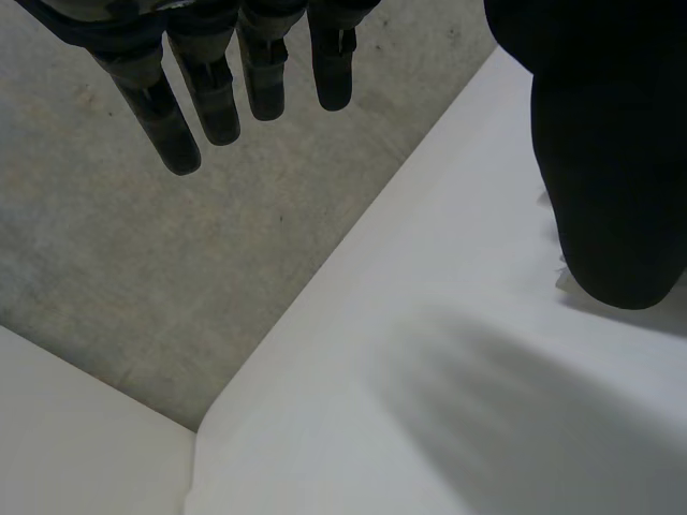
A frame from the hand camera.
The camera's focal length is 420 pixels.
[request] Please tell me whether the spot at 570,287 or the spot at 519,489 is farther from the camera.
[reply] the spot at 570,287
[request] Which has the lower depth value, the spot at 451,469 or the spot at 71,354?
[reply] the spot at 451,469
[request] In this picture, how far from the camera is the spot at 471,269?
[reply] around 35.3cm
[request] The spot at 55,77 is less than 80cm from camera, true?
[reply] yes
